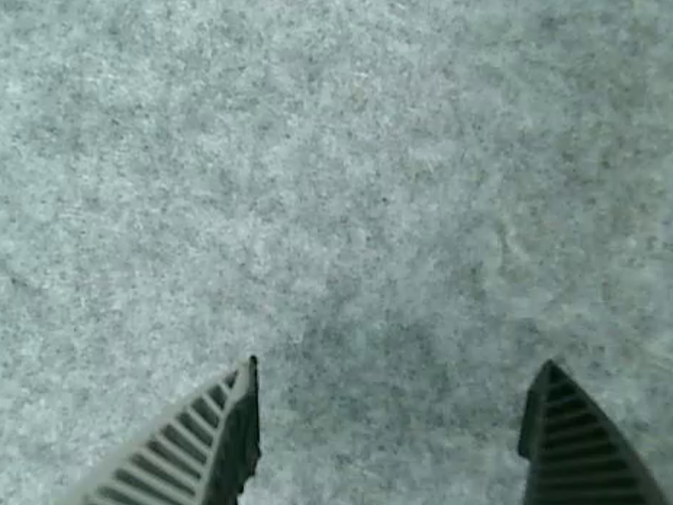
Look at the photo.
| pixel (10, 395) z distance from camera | 6 in. |
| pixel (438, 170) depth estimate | 6 in. |
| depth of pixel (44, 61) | 6 in. |
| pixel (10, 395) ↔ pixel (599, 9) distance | 6 in. |
